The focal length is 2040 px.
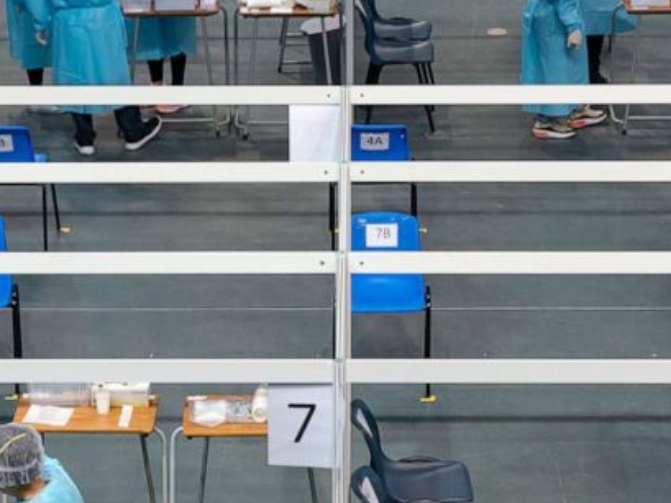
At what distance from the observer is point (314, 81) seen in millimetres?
13888

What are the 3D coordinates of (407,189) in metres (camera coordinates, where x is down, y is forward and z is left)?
(-0.39, 12.66, -0.45)

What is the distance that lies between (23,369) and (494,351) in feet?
15.8

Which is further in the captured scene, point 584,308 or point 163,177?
point 584,308

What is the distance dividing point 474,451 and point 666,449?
2.94ft

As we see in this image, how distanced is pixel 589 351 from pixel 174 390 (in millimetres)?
2109

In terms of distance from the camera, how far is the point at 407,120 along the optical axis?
13.8m

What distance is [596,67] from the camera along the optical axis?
1407cm

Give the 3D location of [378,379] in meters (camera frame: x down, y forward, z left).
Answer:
(0.37, 5.92, -0.12)

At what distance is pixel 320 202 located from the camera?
12.3 metres

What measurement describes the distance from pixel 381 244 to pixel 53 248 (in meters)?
2.70

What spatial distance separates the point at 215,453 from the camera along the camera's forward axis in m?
9.41

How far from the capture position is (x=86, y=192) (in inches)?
489

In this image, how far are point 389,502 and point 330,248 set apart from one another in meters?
3.83

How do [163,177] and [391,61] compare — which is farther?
[391,61]

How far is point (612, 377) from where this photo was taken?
5.89 metres

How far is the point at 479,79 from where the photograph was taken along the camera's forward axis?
14535mm

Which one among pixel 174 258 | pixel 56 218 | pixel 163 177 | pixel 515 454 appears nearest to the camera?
pixel 174 258

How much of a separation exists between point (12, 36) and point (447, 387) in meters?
5.08

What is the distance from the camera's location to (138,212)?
12.1 metres

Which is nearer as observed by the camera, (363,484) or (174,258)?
(174,258)

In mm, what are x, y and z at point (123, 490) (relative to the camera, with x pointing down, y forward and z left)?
(1069, 9054, 944)

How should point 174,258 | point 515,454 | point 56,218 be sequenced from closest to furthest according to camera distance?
1. point 174,258
2. point 515,454
3. point 56,218
